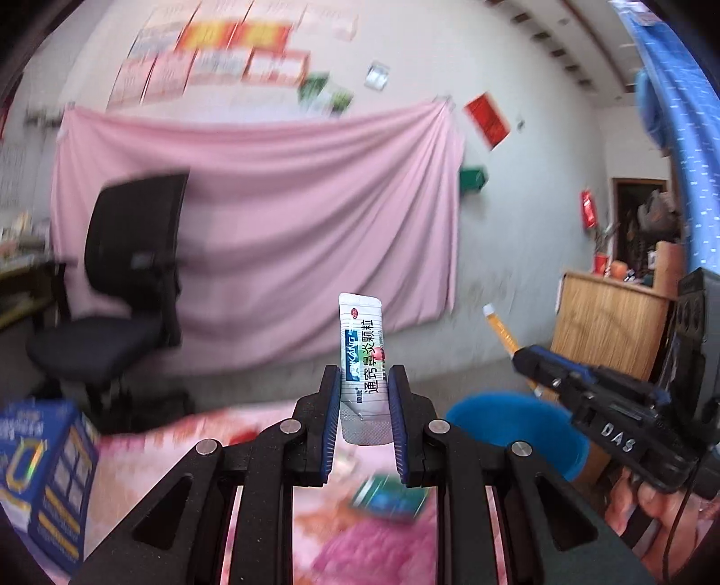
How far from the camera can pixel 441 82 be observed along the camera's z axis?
117.0cm

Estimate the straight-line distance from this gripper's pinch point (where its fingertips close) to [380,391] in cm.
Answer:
1.5

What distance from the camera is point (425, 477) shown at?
2.54 inches

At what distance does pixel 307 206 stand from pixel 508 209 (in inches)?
51.38

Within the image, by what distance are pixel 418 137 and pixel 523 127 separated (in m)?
1.119

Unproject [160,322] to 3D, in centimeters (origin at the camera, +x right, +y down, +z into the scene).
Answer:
(-55.7, 5.3, 61.9)

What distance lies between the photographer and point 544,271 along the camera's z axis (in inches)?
72.52

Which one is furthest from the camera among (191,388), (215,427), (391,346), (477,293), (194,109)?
(477,293)

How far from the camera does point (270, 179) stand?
941 millimetres

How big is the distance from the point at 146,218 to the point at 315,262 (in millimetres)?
679

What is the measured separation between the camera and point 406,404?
91 millimetres

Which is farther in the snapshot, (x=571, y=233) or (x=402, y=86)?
(x=571, y=233)

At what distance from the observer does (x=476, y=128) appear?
132.4cm

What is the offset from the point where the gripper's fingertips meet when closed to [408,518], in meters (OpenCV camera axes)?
(0.043, 0.158, 0.059)

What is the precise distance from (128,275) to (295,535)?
0.941m

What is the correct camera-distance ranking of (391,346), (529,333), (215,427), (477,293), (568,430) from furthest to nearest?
(529,333)
(477,293)
(391,346)
(568,430)
(215,427)

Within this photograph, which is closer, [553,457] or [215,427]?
[215,427]

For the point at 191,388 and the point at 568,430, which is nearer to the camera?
the point at 568,430

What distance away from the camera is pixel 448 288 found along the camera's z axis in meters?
1.346

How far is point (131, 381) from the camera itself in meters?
0.885

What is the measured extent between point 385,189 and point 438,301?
59.8 centimetres

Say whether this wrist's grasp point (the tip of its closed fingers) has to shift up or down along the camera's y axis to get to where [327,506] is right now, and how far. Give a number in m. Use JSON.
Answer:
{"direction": "down", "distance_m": 0.157}

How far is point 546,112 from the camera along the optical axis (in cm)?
159.3

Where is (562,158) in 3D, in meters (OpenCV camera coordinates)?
(1.852, -1.334, 1.766)

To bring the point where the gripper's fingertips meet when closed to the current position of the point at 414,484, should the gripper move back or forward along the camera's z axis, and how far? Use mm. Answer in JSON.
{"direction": "back", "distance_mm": 66}

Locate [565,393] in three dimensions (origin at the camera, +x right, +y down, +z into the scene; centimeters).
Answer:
(11.6, 5.1, 12.0)

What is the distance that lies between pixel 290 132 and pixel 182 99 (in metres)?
0.539
